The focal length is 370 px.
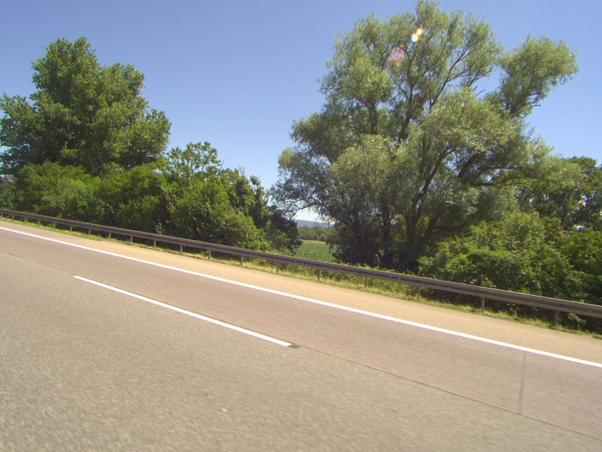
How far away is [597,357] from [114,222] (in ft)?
83.8

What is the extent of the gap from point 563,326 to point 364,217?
16.8 metres

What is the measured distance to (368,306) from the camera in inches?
389

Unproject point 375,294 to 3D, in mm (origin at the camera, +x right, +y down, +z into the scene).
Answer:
(2574, 2296, 12885)

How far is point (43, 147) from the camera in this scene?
40.3 m

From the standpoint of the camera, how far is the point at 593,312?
34.0 feet

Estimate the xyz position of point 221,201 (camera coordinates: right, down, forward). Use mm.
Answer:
(-4554, -1351, 21246)

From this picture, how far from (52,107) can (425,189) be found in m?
37.4

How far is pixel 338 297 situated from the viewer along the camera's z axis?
36.2 ft

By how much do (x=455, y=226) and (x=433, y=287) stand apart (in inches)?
438

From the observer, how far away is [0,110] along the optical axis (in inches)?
1483

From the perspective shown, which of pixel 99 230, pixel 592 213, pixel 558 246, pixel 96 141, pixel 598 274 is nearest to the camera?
pixel 598 274

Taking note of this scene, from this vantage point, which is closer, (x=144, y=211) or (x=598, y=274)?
(x=598, y=274)

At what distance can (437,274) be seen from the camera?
48.4 ft

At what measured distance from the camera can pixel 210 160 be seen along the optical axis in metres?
25.9

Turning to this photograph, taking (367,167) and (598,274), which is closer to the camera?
(598,274)

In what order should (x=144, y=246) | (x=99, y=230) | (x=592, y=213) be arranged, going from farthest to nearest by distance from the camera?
(x=592, y=213) → (x=99, y=230) → (x=144, y=246)

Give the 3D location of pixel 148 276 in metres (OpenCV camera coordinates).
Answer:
(-4.11, 1.32, 9.87)

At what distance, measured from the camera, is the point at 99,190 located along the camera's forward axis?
26032 mm

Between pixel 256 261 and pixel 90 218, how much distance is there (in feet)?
47.3

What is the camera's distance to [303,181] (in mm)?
28463

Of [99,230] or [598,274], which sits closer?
[598,274]

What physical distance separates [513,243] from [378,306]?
7.45 m
